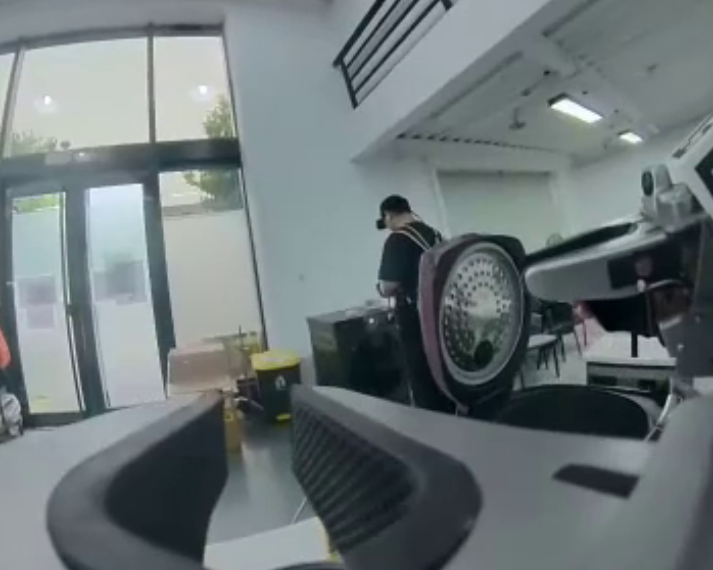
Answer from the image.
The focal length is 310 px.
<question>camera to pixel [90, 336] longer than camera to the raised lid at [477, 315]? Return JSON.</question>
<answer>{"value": true}</answer>
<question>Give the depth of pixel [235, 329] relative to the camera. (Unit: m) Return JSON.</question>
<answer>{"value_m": 2.843}</answer>
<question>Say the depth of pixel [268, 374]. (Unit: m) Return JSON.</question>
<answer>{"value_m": 2.390}</answer>
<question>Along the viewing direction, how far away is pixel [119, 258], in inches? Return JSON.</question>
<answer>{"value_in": 89.9}</answer>
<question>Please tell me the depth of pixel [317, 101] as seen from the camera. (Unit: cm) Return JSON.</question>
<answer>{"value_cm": 306.8}</answer>
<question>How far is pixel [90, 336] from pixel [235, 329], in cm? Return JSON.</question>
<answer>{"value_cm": 139.5}</answer>
